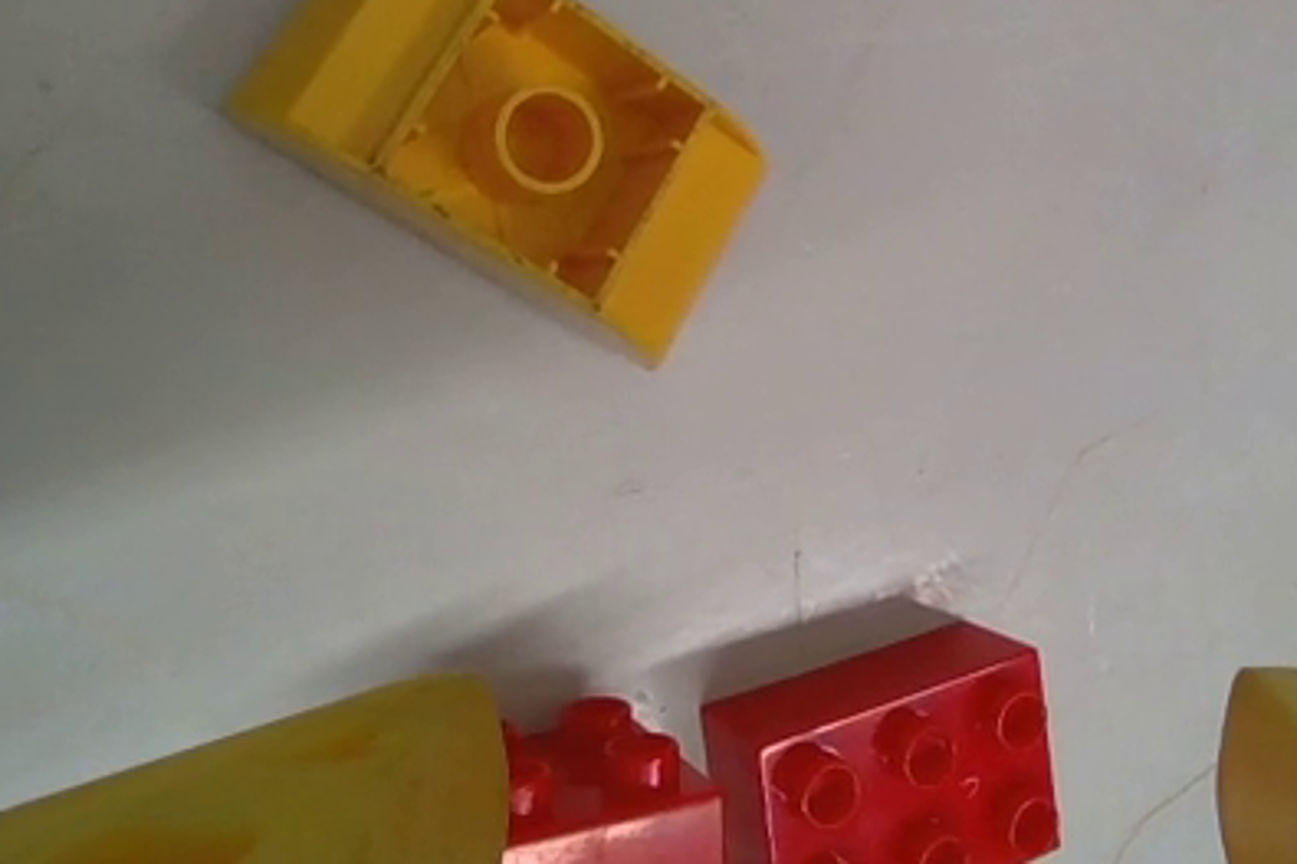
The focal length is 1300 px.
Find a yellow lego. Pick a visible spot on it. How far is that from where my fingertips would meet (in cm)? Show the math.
Where the fingertips would meet: at (860, 738), depth: about 9.4 cm
Yellow lego: at (438, 77), depth: about 14.8 cm
Forward = object depth - fingertip depth = 14.8 - 9.4 = 5.4 cm
Right of the fingertips: about -4.8 cm
Down from the fingertips: about -5.6 cm
Distance = sqrt(forward^2 + right^2 + down^2) = sqrt(5.4^2 + (-4.8)^2 + (-5.6)^2) = 9.1 cm
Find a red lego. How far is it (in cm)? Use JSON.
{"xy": [884, 783], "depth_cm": 18.0}
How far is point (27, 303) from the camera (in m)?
0.15
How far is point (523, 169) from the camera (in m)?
0.15
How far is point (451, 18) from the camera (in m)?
0.15
